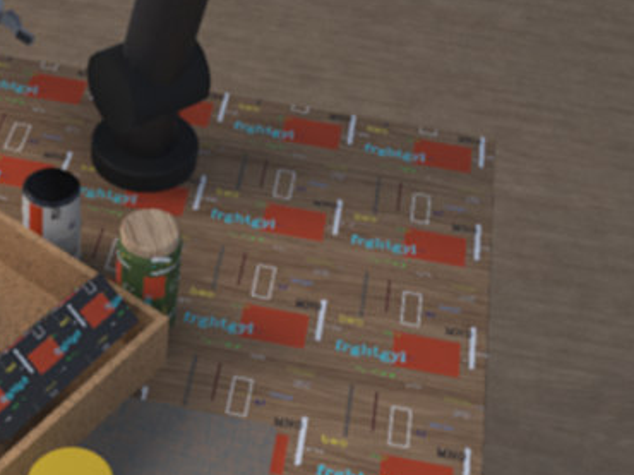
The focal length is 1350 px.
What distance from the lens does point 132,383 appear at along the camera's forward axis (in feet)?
4.745

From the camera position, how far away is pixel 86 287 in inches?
55.31

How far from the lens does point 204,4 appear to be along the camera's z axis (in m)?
1.504

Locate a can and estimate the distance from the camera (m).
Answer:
[53,208], 1.481 m

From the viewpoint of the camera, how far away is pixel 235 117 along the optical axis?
1814mm

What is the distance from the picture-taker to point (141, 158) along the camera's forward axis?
5.508 ft
